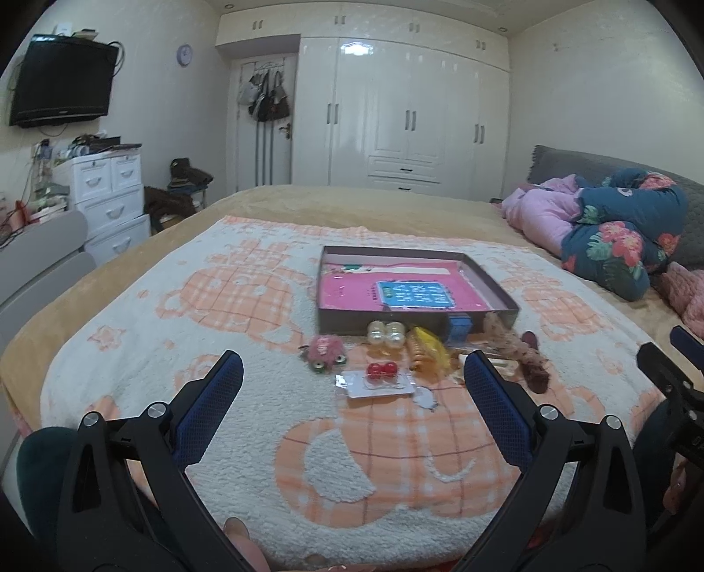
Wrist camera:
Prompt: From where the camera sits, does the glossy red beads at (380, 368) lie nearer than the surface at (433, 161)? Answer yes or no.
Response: yes

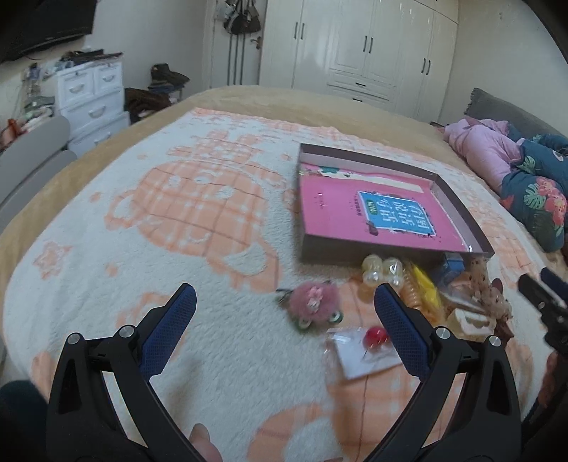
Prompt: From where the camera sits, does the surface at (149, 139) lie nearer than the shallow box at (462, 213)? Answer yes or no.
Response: no

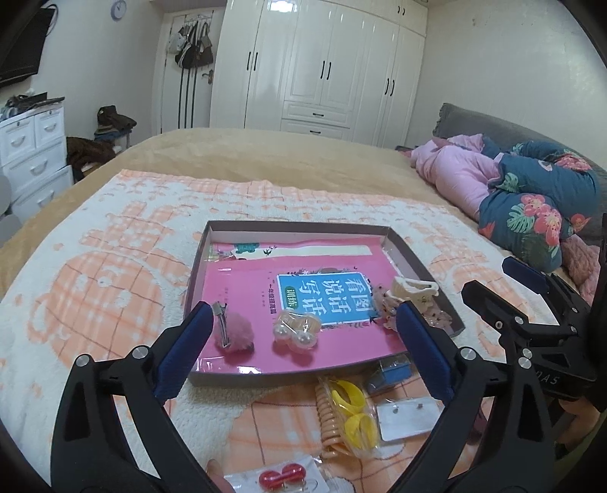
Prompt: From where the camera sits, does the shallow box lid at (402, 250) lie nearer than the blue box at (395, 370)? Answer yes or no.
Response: no

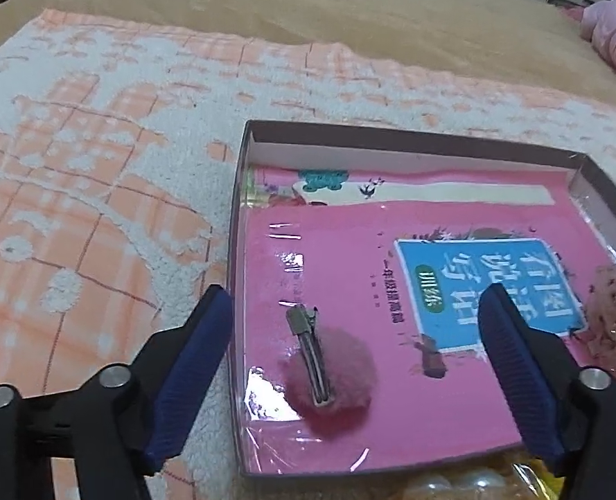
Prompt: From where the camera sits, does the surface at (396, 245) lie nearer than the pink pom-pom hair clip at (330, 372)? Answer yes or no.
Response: no

